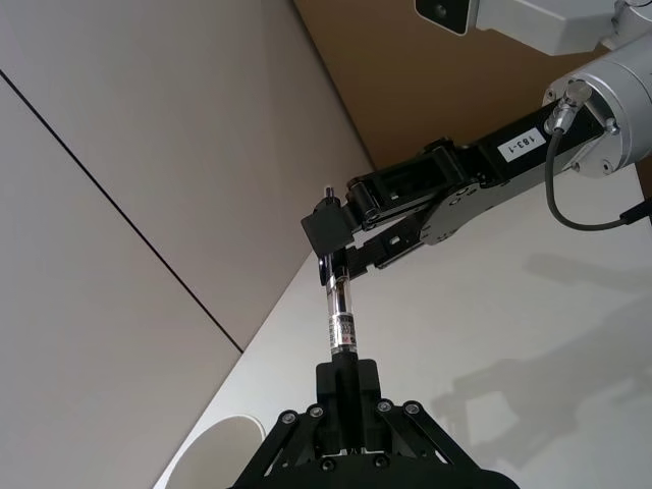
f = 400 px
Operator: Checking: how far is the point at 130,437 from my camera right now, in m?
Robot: That's 0.454 m.
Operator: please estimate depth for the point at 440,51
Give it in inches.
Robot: About 28.0 in from the camera.
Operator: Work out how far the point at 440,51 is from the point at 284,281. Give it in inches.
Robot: approx 19.3 in
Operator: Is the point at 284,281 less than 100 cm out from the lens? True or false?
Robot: True.
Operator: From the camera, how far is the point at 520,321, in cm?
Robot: It's 41.6 cm away.
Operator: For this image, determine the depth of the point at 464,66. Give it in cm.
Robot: Roughly 71.0 cm.
